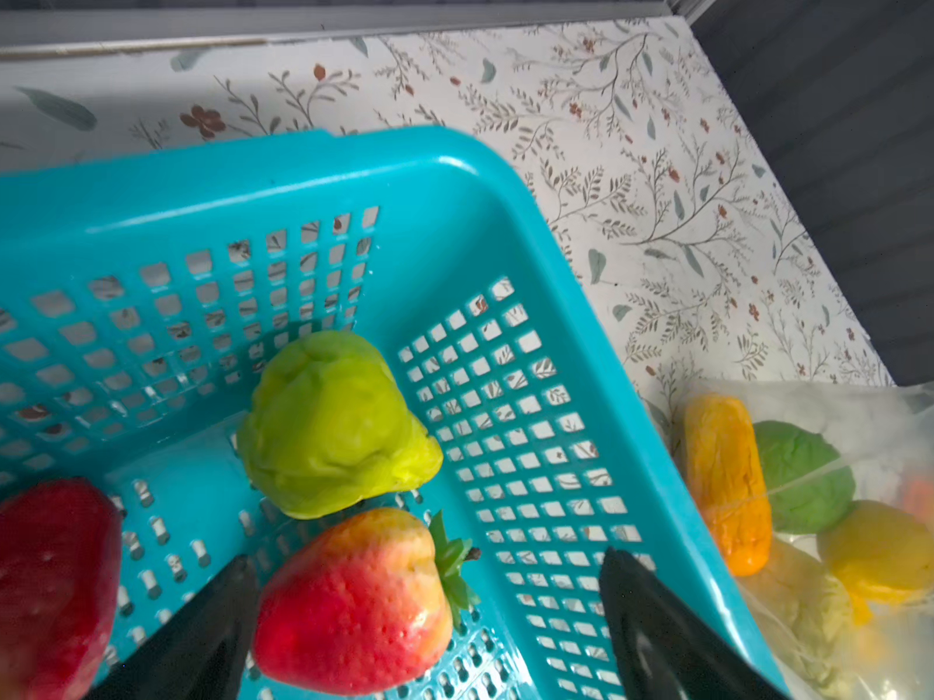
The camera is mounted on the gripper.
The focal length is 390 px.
How far is the strawberry seen at (354, 606) from the tool's pointing line, up or down, in the wrist camera image?
Options: 47 mm down | 47 mm up
Answer: 47 mm down
How far do the fingertips need to slide left or right to match up with the strawberry seen at (354, 606)?
Options: 25 mm to the right | 25 mm to the left
Answer: 25 mm to the left
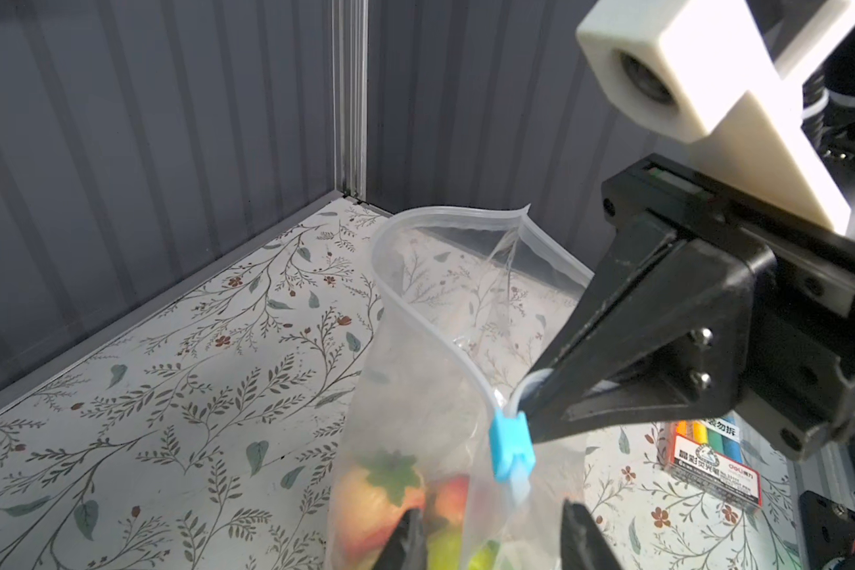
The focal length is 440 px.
How far do the fingertips need to slide left or right to match up with the stiff blue slider seen at (510, 446)?
Answer: 6 mm to the right.
